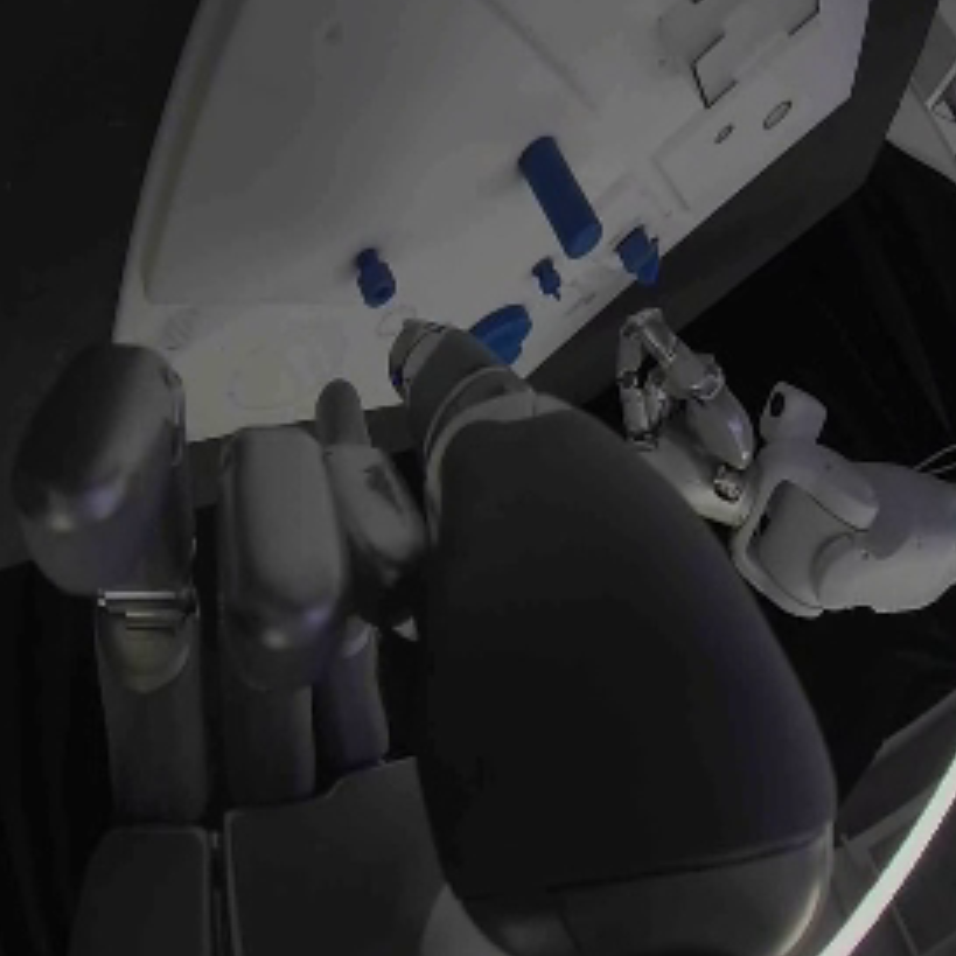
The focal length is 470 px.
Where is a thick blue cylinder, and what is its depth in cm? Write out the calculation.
Location: (544, 162)
Edges: (531, 144), (588, 249)
Size in pixels = √((588 - 531)² + (249 - 144)²) = 119 px
Actual size ≈ 3.9 cm
Distance from the camera = focal length × actual size / size in pixels = 470 × 3.9 / 119 = 15.4 cm
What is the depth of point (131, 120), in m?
0.092
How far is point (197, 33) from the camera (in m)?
0.082
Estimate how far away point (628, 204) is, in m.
0.254
